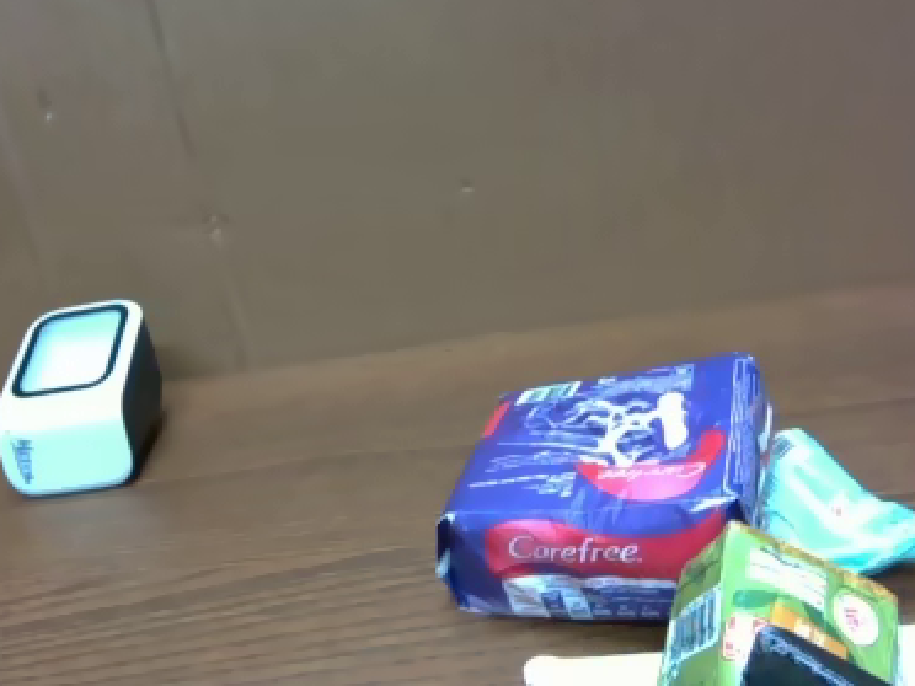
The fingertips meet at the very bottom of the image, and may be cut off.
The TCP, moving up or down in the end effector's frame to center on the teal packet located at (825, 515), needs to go 120 millimeters down.
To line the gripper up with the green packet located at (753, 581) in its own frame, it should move 119 millimeters right and 81 millimeters down.
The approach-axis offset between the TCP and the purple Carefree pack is 201 millimeters.
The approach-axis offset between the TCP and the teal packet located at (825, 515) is 209 millimeters.
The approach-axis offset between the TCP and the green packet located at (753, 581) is 118 millimeters.
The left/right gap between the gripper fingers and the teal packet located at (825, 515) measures 198 millimeters right.
